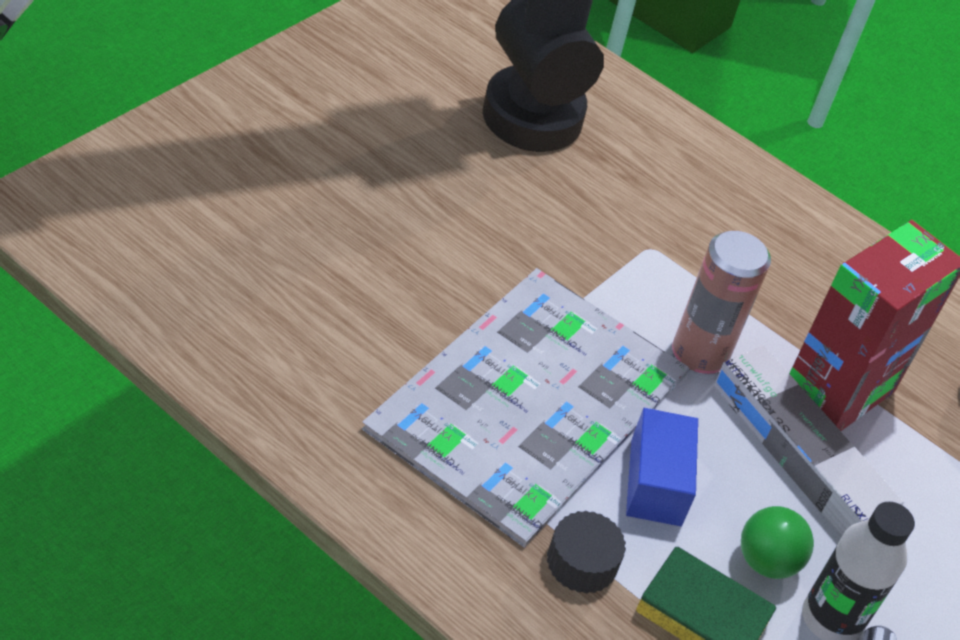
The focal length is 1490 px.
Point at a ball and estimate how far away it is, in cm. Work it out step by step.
Location: (777, 542)
Endpoints: (751, 516), (802, 568)
Span in the image = sqrt((802 - 751)^2 + (568 - 516)^2) = 73 px
Actual span ≈ 5.5 cm
Depth = focal length * actual span / span in the image = 1490 * 5.5 / 73 = 112.3 cm
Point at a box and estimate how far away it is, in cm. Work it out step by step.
Location: (875, 322)
Endpoints: (821, 409), (923, 229)
Span in the image = sqrt((923 - 821)^2 + (409 - 229)^2) = 207 px
Actual span ≈ 17.4 cm
Depth = focal length * actual span / span in the image = 1490 * 17.4 / 207 = 125.2 cm
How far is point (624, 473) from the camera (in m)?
1.229
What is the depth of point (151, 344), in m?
1.245
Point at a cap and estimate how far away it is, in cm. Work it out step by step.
Location: (586, 551)
Endpoints: (573, 589), (599, 514)
Span in the image = sqrt((599 - 573)^2 + (589 - 514)^2) = 79 px
Actual span ≈ 6.2 cm
Depth = focal length * actual span / span in the image = 1490 * 6.2 / 79 = 116.9 cm
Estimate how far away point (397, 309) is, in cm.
131.3
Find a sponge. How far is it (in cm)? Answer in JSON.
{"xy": [702, 602], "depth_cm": 112.7}
